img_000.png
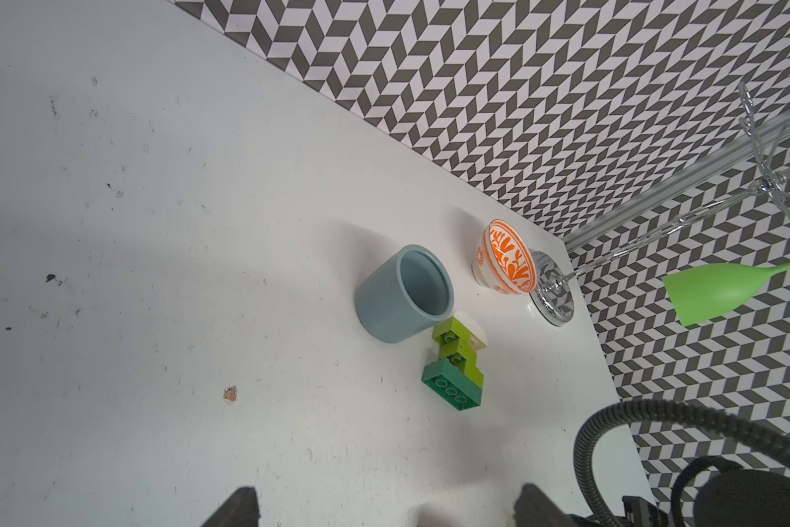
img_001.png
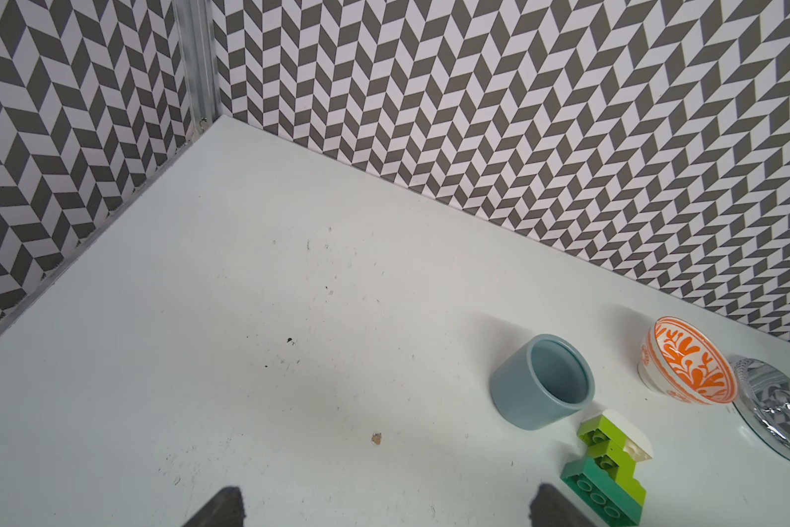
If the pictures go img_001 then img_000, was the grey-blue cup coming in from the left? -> no
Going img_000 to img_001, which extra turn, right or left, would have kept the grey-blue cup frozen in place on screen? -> right
